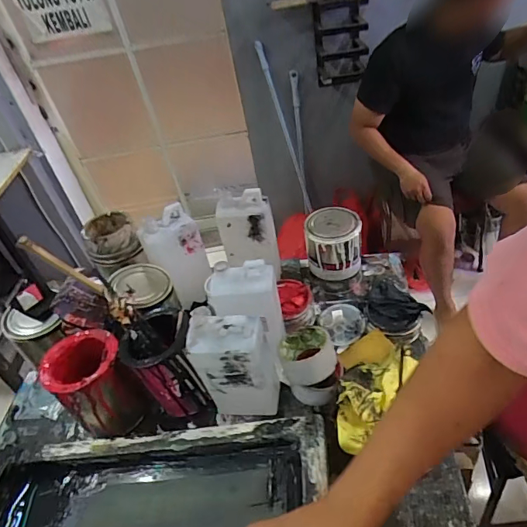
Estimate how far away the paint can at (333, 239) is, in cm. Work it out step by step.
Opposite edges: (333, 206), (333, 281)
Physical span ≈ 14.7 cm
Span in pixels = 281 - 206 = 75 px
Focal length ≈ 430 px
Depth = focal length · physical span / span in pixels = 430 · 14.7 / 75 = 84.3 cm
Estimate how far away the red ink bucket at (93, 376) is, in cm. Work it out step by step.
Opposite edges: (57, 342), (140, 422)
Physical span ≈ 17.9 cm
Span in pixels = √((140 - 57)² + (422 - 342)²) = 115 px
Depth = focal length · physical span / span in pixels = 430 · 17.9 / 115 = 66.9 cm
